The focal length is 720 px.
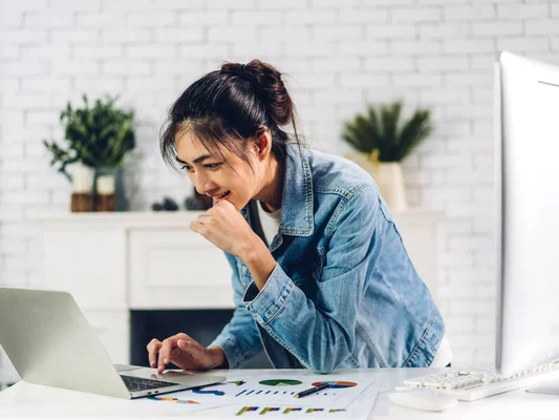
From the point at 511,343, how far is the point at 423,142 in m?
2.72

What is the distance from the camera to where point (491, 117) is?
11.9 ft

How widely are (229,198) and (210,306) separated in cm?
196

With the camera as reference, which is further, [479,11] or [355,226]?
[479,11]

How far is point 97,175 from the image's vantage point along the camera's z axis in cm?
344

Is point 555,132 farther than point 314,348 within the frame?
No

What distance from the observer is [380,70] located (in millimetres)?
3648

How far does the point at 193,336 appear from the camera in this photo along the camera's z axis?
361 centimetres

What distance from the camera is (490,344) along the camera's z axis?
3.63 metres

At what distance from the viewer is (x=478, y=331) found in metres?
3.63

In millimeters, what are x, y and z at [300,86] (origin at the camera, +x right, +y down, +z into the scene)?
(107, -626, 3663)

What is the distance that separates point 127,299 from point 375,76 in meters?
1.65

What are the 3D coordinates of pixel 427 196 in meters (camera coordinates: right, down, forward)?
(0.75, -0.07, 3.64)

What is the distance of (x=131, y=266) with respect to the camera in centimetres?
338

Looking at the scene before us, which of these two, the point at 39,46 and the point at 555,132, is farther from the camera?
the point at 39,46

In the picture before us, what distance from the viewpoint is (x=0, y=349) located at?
3733 millimetres

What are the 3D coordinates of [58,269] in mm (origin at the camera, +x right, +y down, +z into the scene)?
(-1046, 280, 3396)

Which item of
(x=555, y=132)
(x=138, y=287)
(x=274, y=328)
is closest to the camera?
(x=555, y=132)

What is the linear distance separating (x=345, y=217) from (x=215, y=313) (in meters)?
2.24

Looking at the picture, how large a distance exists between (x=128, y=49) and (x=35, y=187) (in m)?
0.86

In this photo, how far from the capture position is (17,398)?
117 cm

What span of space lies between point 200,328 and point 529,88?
111 inches

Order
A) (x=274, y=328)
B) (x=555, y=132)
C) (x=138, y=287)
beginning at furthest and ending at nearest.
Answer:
1. (x=138, y=287)
2. (x=274, y=328)
3. (x=555, y=132)
